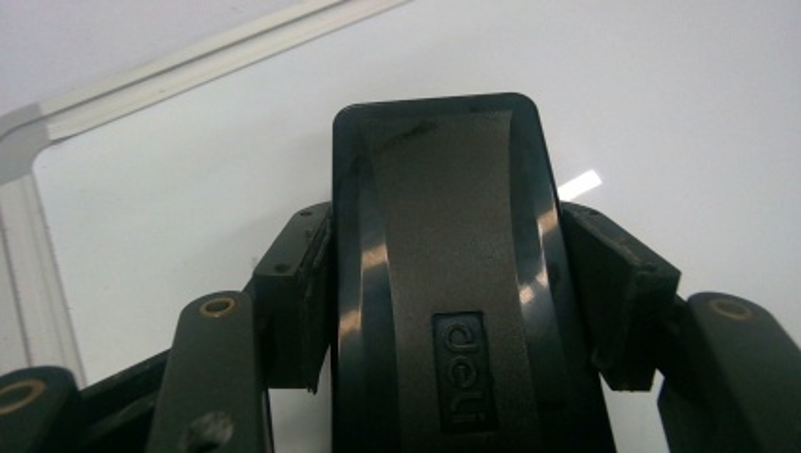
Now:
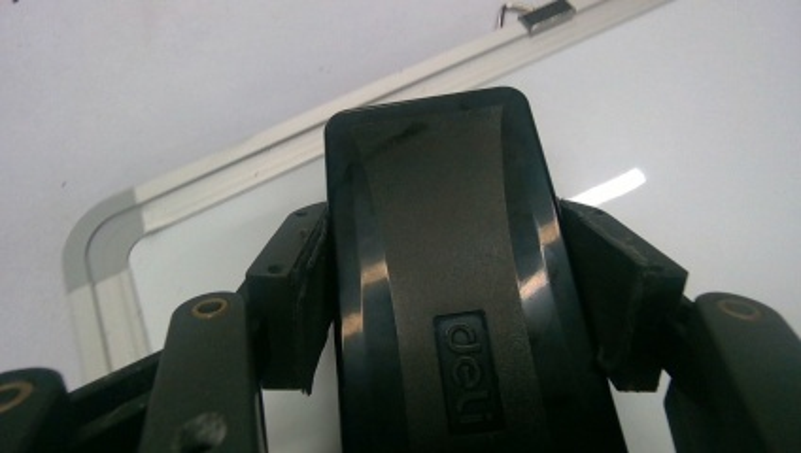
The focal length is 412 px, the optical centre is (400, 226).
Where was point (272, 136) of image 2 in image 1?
[179, 57]
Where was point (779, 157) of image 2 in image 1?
[629, 74]
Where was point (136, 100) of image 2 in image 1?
[49, 34]
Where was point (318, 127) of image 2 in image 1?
[223, 49]
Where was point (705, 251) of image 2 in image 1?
[564, 149]
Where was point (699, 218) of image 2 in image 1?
[561, 122]
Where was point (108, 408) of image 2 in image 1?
on the gripper
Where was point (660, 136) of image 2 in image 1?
[531, 57]
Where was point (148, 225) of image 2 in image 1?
[53, 135]
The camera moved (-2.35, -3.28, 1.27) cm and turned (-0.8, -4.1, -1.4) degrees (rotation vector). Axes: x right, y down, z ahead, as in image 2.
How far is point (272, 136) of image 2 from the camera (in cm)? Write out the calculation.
In image 1: (179, 57)
Lens distortion: small
Without the rotation = (179, 57) rotated by (0.8, 4.1, 1.4) degrees = (219, 51)
Disparity in y = 51 - 136 = -85 px
Pixels from centre = 51 - 226 = -175 px
Depth = (focal length * move down - pixels from centre * move ahead) / disparity = (412 * (-3.28) - (-175) * 1.27) / (-85) = (-1351.36 - (-222.25)) / (-85) = -1129.11 / (-85) = 13.3 cm
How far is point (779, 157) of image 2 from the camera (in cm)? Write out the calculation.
In image 1: (629, 74)
Lens distortion: small
Without the rotation = (629, 74) rotated by (0.8, 4.1, 1.4) degrees = (675, 67)
Disparity in x = 675 - 779 = -104 px
Pixels from centre = 675 - 400 = 275 px
Depth = (focal length * move right - pixels from centre * move ahead) / disparity = (412 * (-2.35) - 275 * 1.27) / (-104) = (-968.2 - 349.25) / (-104) = -1317.45 / (-104) = 12.7 cm
